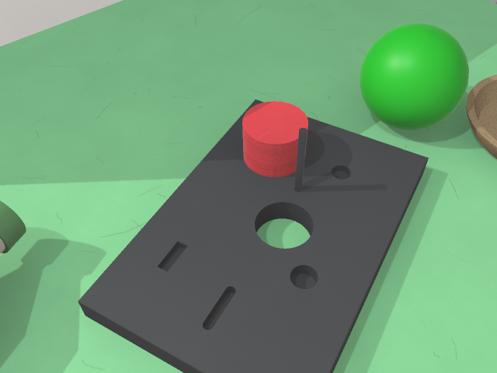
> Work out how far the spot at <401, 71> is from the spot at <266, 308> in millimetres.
160
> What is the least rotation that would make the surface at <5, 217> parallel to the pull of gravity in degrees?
39
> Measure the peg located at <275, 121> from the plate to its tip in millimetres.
26
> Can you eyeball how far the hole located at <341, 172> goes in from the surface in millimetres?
5
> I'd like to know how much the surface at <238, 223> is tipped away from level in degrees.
0
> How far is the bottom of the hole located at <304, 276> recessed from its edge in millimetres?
8
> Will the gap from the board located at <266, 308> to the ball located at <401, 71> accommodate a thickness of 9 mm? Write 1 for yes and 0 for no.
1
